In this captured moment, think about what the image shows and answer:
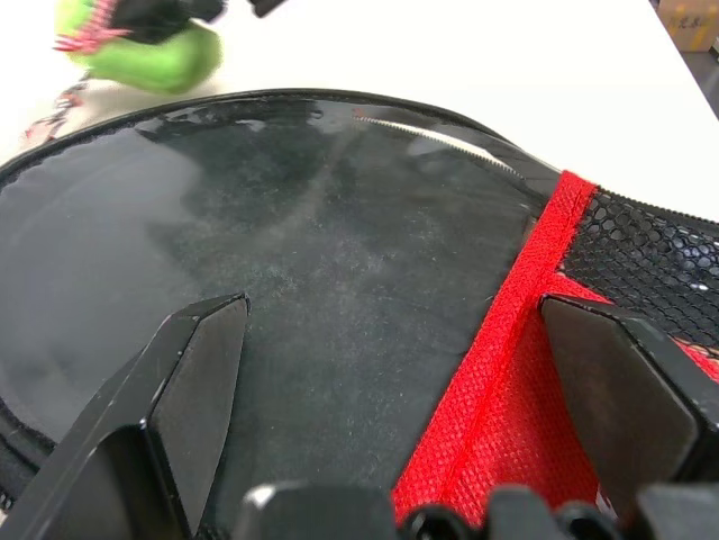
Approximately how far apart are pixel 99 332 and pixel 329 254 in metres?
0.06

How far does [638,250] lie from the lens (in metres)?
0.12

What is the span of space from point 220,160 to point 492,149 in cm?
9.9

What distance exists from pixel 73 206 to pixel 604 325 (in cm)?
15.4

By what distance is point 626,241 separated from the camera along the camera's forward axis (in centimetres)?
11.7

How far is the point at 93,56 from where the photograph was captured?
0.19 m

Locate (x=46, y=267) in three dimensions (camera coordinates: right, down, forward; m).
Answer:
(-0.087, -0.001, 0.121)

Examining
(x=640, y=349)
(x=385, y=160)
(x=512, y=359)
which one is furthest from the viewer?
(x=385, y=160)

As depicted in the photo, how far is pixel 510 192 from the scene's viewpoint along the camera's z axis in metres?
0.14

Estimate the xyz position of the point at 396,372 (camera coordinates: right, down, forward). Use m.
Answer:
(0.009, 0.023, 0.103)

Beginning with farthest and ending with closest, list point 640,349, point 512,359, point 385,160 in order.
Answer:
1. point 385,160
2. point 512,359
3. point 640,349

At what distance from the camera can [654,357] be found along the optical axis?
0.221 ft

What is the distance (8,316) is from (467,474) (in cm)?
11.2

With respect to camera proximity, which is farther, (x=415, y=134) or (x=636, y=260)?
(x=415, y=134)

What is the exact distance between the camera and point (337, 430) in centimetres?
9.4

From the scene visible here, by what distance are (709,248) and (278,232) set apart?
11.6 cm

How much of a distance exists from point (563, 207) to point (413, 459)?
80 millimetres

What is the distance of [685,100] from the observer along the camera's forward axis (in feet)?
0.74

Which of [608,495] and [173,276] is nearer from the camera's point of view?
[608,495]

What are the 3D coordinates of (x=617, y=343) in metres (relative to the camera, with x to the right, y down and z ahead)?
(0.044, 0.012, 0.075)

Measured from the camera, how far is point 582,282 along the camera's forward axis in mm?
113

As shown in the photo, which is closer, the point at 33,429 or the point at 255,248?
the point at 33,429

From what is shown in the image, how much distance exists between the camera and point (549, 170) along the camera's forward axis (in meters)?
0.15
